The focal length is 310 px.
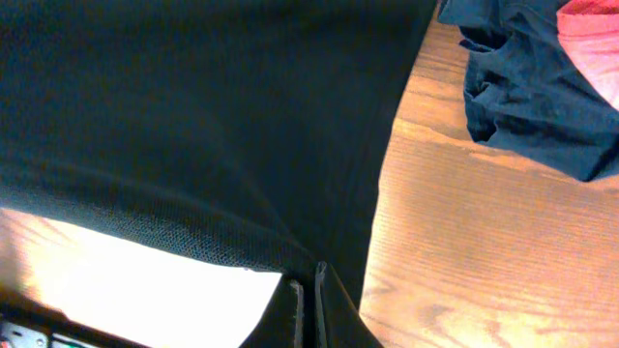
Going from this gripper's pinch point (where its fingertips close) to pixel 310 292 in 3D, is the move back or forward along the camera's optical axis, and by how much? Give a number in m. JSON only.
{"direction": "back", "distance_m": 0.017}

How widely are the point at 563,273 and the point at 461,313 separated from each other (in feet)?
0.39

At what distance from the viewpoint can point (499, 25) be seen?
0.26 meters

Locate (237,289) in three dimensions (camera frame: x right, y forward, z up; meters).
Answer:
(-0.090, 0.407, -0.152)

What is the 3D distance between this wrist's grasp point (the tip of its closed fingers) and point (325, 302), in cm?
2.6

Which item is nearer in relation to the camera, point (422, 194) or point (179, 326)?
point (422, 194)

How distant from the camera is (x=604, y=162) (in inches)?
12.08

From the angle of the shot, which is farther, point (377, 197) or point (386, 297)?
point (386, 297)

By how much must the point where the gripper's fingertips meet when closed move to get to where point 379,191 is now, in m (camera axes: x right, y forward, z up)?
(0.082, 0.259, 0.013)

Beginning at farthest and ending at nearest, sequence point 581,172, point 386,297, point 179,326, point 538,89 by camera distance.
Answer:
point 179,326 > point 386,297 > point 581,172 > point 538,89

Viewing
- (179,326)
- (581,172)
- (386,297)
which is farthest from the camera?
(179,326)

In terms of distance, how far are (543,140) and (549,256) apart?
14.0 cm

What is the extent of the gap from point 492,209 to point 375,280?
15.6cm

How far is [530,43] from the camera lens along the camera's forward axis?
0.804 ft

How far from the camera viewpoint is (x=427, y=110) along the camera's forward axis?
0.33 meters

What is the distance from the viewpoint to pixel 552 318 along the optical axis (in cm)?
36.1

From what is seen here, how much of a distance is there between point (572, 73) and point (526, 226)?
17.4 cm

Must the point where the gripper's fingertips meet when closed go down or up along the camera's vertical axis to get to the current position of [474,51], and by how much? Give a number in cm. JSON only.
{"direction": "up", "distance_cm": 13.8}

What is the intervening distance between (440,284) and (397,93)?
229 millimetres

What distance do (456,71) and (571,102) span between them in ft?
0.33

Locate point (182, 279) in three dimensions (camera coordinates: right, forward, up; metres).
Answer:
(-0.165, 0.414, -0.142)

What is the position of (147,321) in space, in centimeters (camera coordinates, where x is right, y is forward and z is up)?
(-22.2, 43.5, -20.8)

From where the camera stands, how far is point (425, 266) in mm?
368

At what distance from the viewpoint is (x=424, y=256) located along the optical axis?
1.199 feet

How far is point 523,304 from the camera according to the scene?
36.2cm

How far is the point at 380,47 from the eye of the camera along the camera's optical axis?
1.026 feet

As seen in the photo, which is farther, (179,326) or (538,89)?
(179,326)
